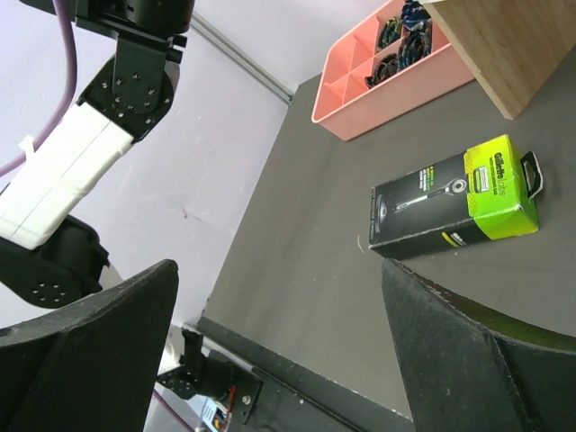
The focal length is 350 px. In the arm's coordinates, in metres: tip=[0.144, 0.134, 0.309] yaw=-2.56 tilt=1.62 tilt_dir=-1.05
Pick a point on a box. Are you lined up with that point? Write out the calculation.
Box: pixel (469, 198)
Going straight down, the gripper lands at: (544, 411)
Error right in the picture ~ 0.038 m, after correcting for the viewing angle (in raw pixels, the point is left of the landing spot)
Error up in the picture ~ 0.194 m
Picture right, in the arm's axes = (cos(yaw), sin(yaw)) = (cos(-2.56), sin(-2.56)) = (-0.836, -0.549)
Picture up, in the arm's axes = (-sin(yaw), cos(yaw)) = (0.549, -0.836)
Move = error right * picture right + error up * picture up = 0.038 * (-0.836, -0.549) + 0.194 * (0.549, -0.836) = (0.075, -0.183) m
Target = tip + move = (0.144, 0.134) + (0.075, -0.183) = (0.219, -0.049) m
Length of the move = sqrt(0.075**2 + (-0.183)**2) = 0.198 m
Lined up (within 0.02 m)? 0.198 >= 0.02, so no
